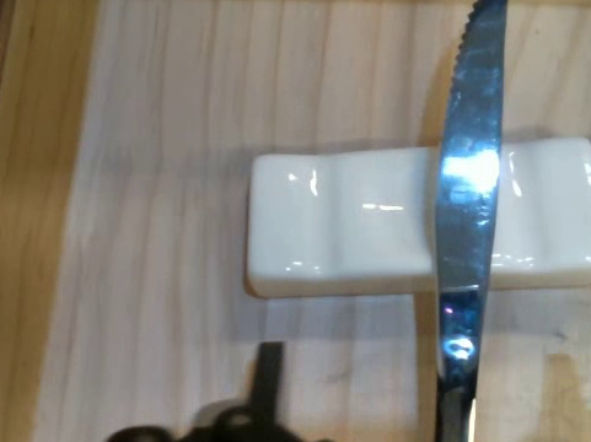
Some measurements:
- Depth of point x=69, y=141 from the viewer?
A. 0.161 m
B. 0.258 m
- B.
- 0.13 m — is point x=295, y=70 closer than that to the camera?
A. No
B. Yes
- A.
